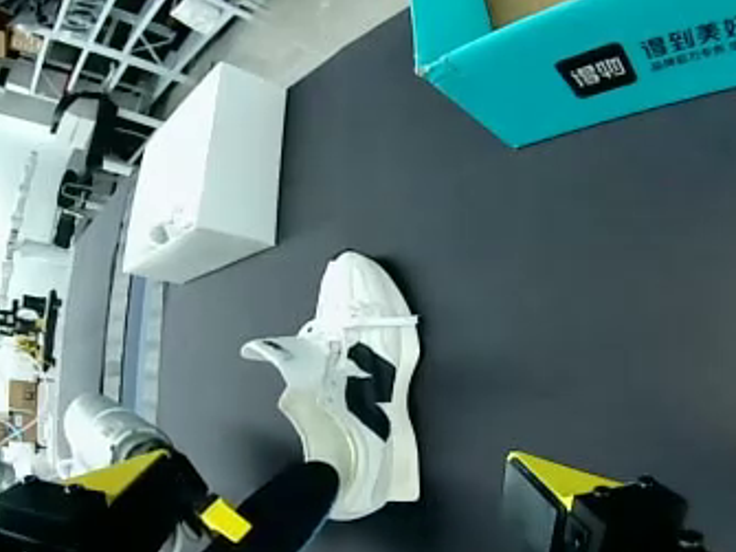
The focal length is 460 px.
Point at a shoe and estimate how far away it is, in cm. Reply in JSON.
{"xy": [348, 366], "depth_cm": 44.5}
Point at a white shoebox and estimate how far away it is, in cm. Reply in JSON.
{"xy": [207, 181], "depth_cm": 64.2}
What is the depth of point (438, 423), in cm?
44.7
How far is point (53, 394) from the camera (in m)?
3.50
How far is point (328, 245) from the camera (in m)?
0.62
